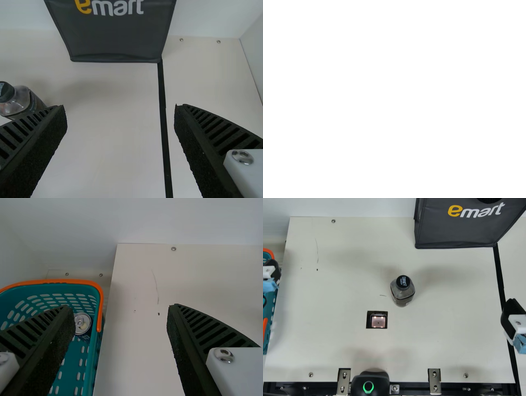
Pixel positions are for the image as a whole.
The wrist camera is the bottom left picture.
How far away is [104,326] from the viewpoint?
0.38 meters

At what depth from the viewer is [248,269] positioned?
42.0 centimetres

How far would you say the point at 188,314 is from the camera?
104 millimetres

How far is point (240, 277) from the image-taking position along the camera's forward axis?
1.350ft

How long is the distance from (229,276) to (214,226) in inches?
5.27

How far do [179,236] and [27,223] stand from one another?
0.43 meters

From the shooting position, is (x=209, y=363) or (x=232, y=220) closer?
(x=209, y=363)

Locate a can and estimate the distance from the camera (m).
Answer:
[82,323], 0.370 m

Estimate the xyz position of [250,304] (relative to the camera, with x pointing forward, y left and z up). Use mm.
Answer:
(377, -284, -24)

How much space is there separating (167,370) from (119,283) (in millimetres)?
236

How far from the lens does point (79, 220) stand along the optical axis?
1.409 feet

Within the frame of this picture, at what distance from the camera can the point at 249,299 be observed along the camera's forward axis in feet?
1.26

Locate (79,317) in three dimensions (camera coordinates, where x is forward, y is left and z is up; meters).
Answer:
(0.375, 0.121, -0.054)

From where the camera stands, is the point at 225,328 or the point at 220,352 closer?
the point at 220,352

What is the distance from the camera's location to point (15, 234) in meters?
0.48

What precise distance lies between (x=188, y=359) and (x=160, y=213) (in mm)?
394

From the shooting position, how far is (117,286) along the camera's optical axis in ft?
1.39

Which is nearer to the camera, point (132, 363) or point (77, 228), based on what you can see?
point (132, 363)
